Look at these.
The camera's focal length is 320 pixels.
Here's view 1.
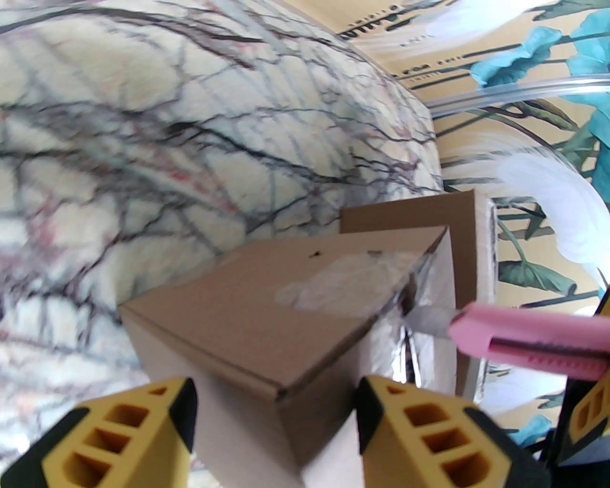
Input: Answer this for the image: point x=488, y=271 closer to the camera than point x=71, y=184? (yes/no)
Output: No.
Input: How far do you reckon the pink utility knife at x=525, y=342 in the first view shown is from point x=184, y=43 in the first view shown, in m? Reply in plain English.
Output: Somewhere around 0.307 metres.
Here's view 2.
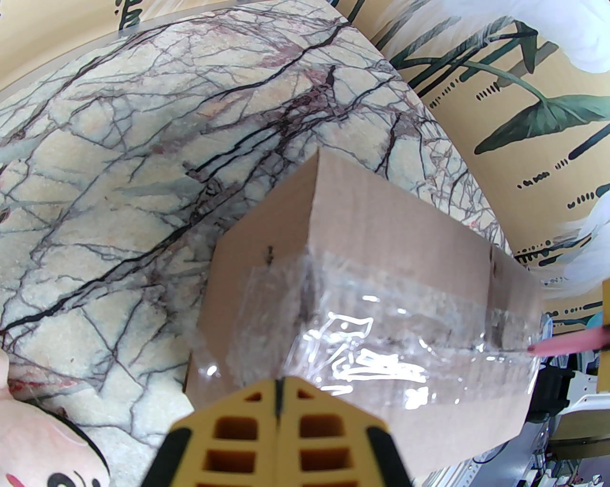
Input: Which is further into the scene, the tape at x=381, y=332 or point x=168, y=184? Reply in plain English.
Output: Point x=168, y=184, by depth.
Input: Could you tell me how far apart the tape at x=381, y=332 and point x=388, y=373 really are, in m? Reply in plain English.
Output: 0.017 metres
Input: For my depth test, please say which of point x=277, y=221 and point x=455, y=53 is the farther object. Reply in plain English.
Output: It's point x=455, y=53.
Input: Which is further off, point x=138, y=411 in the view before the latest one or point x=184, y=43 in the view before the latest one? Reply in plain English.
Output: Point x=184, y=43 in the view before the latest one lies farther out.
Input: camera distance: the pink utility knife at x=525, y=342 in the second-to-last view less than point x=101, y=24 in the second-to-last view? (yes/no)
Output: Yes.
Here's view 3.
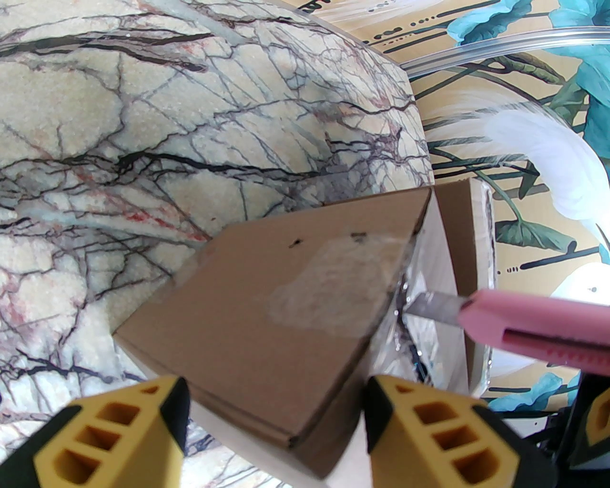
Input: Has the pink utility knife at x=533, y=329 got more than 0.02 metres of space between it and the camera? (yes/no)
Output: Yes.
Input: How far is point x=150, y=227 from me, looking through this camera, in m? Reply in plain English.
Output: Somewhere near 0.209 metres.
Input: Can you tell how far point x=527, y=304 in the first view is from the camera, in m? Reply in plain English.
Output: Its depth is about 0.573 metres.
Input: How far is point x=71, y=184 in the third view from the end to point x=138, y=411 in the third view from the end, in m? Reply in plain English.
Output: Roughly 0.163 metres.
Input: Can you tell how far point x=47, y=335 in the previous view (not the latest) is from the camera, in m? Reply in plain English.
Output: It's roughly 0.184 metres from the lens.
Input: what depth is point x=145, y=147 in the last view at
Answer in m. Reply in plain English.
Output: About 0.210 metres from the camera.
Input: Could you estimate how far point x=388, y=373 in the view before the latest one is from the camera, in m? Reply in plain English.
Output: I'd say 0.108 metres.
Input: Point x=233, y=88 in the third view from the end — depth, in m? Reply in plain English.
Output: That's 0.270 metres.
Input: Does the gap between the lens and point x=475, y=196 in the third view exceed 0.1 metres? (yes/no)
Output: Yes.
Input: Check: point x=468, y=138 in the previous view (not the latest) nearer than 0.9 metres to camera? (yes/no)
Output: Yes.
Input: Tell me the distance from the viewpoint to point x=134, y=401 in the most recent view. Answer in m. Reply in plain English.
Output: Its depth is about 0.069 metres.
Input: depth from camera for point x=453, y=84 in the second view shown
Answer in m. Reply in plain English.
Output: Close to 0.463 metres.
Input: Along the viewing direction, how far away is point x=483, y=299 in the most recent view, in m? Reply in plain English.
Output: Looks like 0.072 metres.
